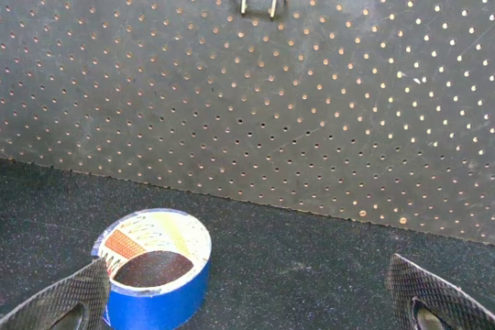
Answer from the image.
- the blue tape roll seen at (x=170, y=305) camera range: 21.0 cm
